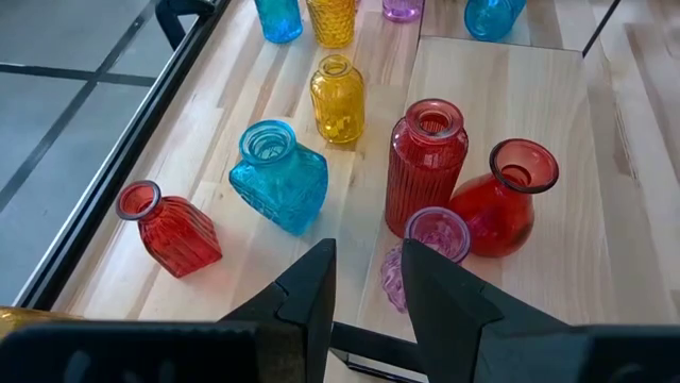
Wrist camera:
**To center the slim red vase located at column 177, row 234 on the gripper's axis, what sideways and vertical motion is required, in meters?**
0.159 m left; 0.084 m down

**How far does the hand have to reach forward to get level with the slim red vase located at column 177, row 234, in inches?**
7.1 in

